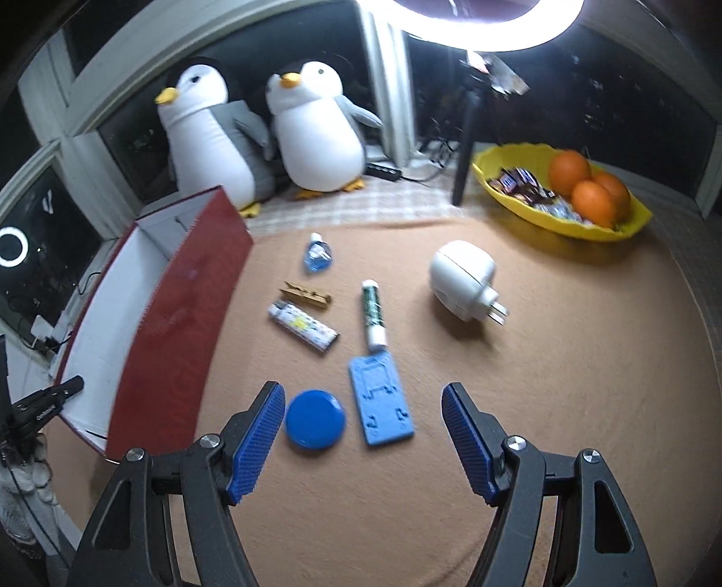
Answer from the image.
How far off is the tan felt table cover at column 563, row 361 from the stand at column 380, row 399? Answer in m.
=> 0.174 meters
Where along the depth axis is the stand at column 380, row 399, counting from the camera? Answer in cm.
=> 21.7 centimeters
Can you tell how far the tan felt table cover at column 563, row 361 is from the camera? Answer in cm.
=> 20.6 centimeters
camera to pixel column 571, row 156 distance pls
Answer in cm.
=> 27.3 centimeters
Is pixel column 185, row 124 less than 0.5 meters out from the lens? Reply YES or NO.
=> YES
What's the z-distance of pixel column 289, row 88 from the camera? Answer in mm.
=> 263 millimeters
